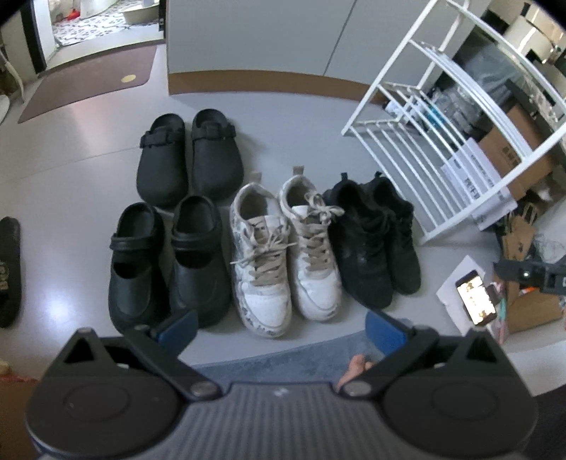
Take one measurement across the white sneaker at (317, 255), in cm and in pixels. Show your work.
Physical size: about 27.2 cm
Edge pixels: (308, 179), (325, 320)
Apparent size = sqrt((325 - 308)^2 + (320 - 179)^2) = 142 px
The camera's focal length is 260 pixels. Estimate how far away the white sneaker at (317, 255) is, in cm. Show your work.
Depth = focal length * physical size / apparent size = 260 * 27.2 / 142 = 49.8 cm
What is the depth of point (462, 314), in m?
0.581
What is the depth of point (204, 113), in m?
0.603
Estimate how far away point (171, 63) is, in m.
0.540
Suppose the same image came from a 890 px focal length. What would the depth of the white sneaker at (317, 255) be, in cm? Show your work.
Depth = focal length * physical size / apparent size = 890 * 27.2 / 142 = 170.5 cm
